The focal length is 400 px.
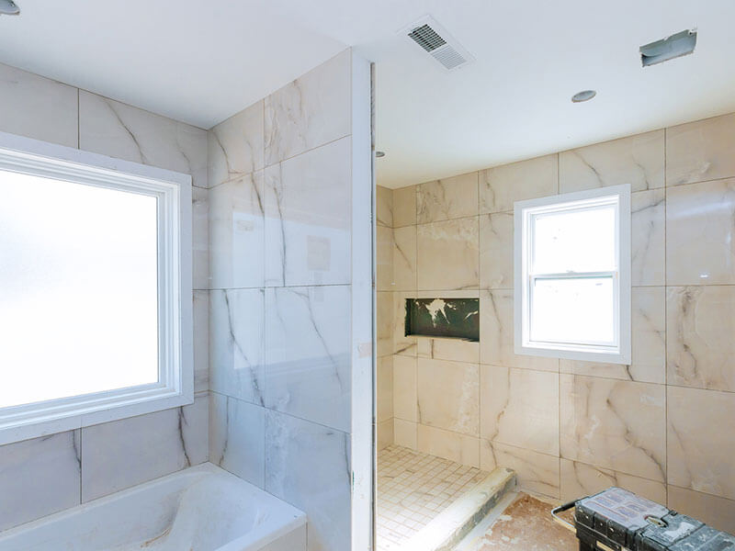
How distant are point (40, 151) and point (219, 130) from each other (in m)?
0.83

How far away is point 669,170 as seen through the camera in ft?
7.43

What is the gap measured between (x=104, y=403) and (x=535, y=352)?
2.58 m

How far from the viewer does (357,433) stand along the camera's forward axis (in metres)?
1.60

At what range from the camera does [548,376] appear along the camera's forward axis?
2717 millimetres

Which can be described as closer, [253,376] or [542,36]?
[542,36]

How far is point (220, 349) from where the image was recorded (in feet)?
7.50

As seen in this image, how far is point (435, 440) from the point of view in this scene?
11.1 ft

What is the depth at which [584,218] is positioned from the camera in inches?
105

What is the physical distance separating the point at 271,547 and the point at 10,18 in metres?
2.18

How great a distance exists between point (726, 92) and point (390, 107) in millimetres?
1633

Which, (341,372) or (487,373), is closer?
(341,372)

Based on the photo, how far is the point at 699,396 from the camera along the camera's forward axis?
84.3 inches

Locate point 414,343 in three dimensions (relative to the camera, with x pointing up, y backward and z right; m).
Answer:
(-0.61, -3.57, 0.43)

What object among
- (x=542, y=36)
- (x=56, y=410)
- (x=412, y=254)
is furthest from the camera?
(x=412, y=254)

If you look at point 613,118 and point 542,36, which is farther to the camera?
point 613,118

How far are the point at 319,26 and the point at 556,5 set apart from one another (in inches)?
32.4

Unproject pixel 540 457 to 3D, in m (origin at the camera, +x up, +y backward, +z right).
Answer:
(-1.27, -2.74, 1.21)

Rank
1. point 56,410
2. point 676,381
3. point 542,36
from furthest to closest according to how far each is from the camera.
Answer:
point 676,381
point 56,410
point 542,36

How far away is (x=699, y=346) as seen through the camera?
2150mm

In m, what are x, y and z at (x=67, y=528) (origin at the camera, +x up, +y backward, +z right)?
(-1.09, -1.79, -1.29)

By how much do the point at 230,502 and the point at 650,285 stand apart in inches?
102

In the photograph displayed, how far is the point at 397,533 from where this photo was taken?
233 centimetres
